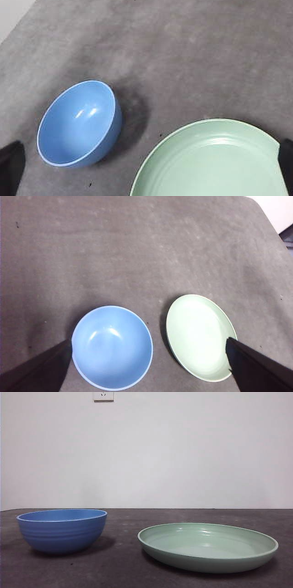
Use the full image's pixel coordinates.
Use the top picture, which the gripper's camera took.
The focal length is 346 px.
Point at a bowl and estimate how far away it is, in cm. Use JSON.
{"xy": [80, 123], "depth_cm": 55.8}
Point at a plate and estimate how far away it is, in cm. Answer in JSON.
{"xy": [215, 188], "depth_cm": 40.3}
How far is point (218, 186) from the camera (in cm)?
40.3
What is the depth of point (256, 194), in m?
0.380
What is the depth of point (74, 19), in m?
0.771
